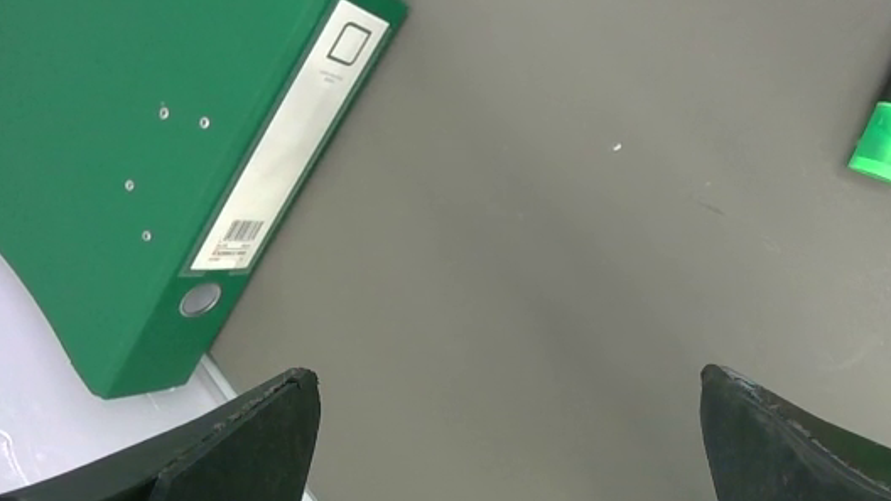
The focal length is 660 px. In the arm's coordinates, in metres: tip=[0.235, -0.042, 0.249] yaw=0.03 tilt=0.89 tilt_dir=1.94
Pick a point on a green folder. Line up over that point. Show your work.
Green folder: at (164, 51)
Where the gripper would land: (676, 312)
Error right in the picture ≈ -0.281 m
Error up in the picture ≈ 0.155 m
Picture right, in the arm's axes = (cos(yaw), sin(yaw)) = (cos(0.03), sin(0.03)) = (1.000, 0.030)
Picture up, in the arm's axes = (-sin(yaw), cos(yaw)) = (-0.030, 1.000)
Move = error right × picture right + error up × picture up = -0.281 × (1.000, 0.030) + 0.155 × (-0.030, 1.000) = (-0.286, 0.147) m
Target = tip + move = (0.235, -0.042) + (-0.286, 0.147) = (-0.051, 0.105) m
Length of the move = √((-0.286)² + 0.147²) = 0.322 m
Lined up to begin with (within 0.02 m)? 0.322 ≥ 0.02, so no
